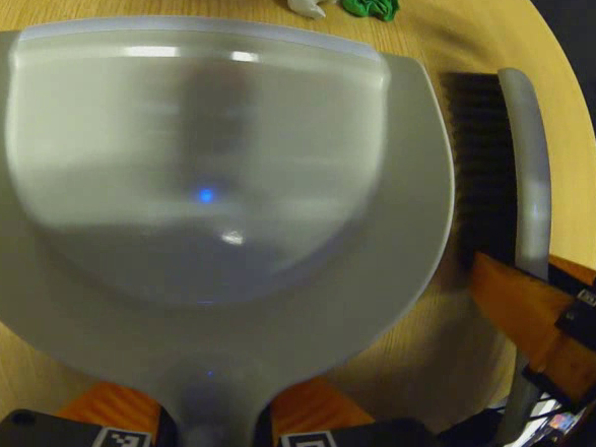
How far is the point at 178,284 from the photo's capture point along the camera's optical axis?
7.61 inches

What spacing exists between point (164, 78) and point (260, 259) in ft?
0.50

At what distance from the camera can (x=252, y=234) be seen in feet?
0.70

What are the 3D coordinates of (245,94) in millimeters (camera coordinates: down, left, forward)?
(-99, 32, 203)

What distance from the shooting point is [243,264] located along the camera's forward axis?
0.695 feet

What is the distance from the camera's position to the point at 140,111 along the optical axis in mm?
179

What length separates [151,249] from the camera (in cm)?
18.6

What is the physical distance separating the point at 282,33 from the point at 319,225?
16.0 cm

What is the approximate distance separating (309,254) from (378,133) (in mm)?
116

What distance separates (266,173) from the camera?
0.711ft

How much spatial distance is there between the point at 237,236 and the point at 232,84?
0.12 meters

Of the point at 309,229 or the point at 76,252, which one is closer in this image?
the point at 76,252

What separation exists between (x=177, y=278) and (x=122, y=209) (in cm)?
6.1

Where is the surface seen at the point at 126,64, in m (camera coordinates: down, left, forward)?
(-0.123, 0.107, 0.170)

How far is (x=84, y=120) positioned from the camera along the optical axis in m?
0.16

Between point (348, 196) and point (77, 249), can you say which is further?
point (348, 196)

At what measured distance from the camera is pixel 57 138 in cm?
15.7

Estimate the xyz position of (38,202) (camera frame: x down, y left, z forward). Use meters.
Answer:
(-0.015, 0.160, 0.155)

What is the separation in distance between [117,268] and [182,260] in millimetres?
42

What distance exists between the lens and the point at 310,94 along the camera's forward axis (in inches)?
8.44
